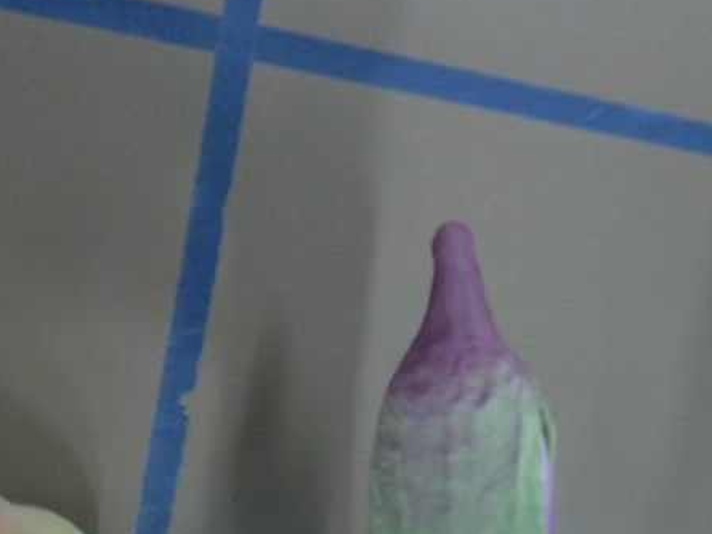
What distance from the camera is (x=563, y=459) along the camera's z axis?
0.784ft

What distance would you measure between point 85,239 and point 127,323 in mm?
25

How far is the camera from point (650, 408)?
0.241 m

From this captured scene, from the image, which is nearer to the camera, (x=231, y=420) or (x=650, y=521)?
(x=231, y=420)

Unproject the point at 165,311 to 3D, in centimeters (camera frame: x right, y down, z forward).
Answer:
(-5.2, 1.2, 21.0)

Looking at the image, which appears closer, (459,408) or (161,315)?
(459,408)

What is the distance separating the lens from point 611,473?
0.797 ft

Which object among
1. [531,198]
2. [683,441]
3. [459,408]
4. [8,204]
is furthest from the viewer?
[683,441]

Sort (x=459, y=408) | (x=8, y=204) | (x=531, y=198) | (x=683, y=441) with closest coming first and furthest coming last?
(x=459, y=408), (x=8, y=204), (x=531, y=198), (x=683, y=441)

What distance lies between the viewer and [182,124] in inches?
8.02

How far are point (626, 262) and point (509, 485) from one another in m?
0.128

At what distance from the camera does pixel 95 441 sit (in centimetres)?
21.4

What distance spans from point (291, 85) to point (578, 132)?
0.285 feet

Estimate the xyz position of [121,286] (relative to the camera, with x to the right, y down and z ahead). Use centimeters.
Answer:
(-6.3, 0.5, 20.8)

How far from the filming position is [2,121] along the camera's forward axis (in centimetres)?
19.8

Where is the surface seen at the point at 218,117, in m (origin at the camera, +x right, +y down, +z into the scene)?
(-0.037, -0.041, 0.205)

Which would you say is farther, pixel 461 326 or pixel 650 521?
pixel 650 521

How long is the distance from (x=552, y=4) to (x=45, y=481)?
0.197 meters

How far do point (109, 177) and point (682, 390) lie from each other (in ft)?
0.620

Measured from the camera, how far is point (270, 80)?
20.6 centimetres

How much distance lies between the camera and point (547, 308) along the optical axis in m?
0.229

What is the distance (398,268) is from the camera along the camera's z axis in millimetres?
220

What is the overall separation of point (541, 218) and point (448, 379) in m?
0.108
